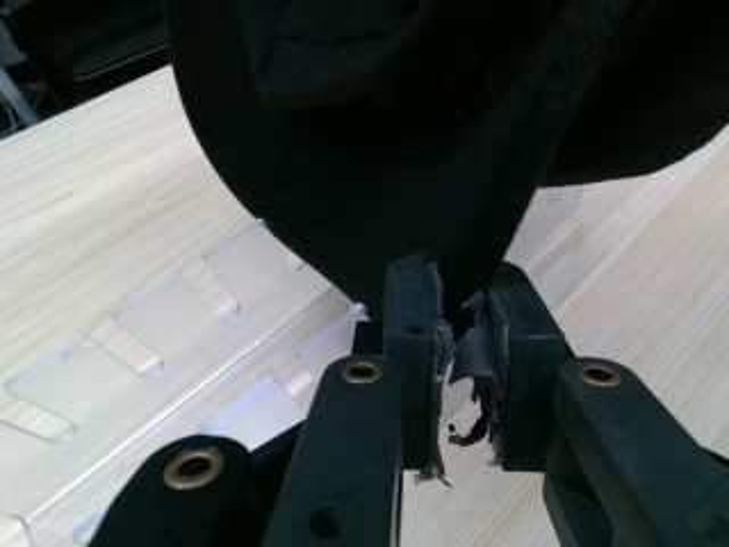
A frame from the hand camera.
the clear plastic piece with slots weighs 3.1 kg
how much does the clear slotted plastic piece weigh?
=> 3.1 kg
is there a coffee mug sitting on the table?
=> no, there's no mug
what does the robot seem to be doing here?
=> handling a black fabric item, maybe a hat
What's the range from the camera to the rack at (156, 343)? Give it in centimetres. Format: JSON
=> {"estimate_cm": 20.8}
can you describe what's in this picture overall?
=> a dark gripper with worn, torn pads is in front of a black fabric item that looks like a hat. below is a clear plastic piece with slots cut in it, lying on a light wood-grain table. there's some dark stuff in the background at the top left.
